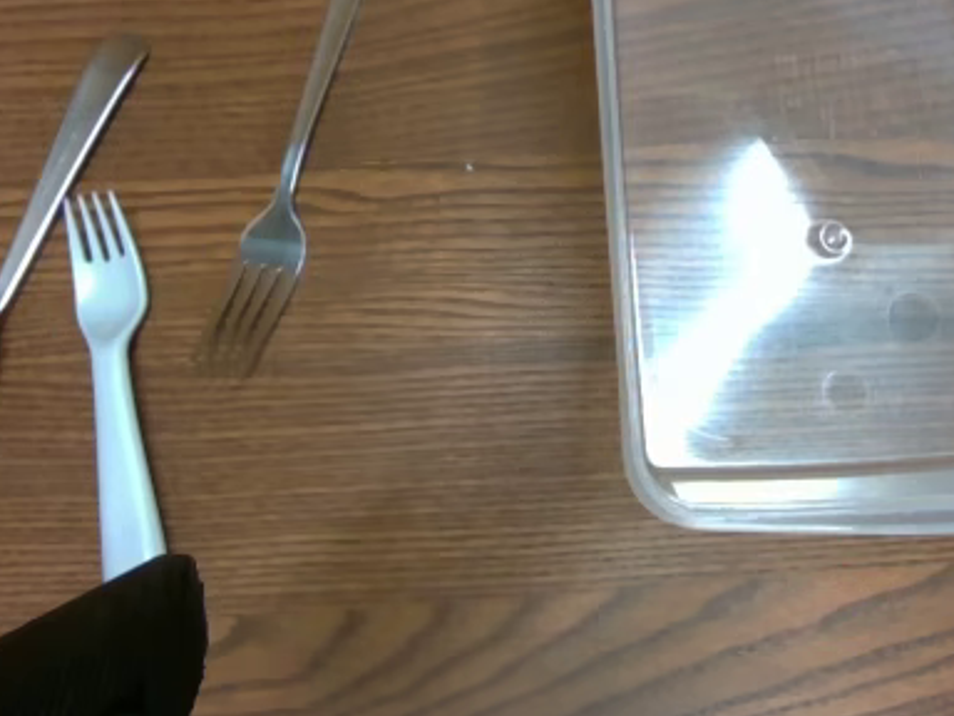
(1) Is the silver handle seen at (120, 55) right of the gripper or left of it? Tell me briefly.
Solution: left
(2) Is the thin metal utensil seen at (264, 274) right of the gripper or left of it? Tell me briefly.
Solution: left
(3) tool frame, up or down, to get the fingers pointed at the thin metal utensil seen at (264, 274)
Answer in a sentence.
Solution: Move the gripper down.
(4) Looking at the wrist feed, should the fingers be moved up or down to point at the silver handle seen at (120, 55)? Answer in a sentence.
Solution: Camera frame says up.
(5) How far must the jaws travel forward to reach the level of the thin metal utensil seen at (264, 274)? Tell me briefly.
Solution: 20.3 centimetres or so.
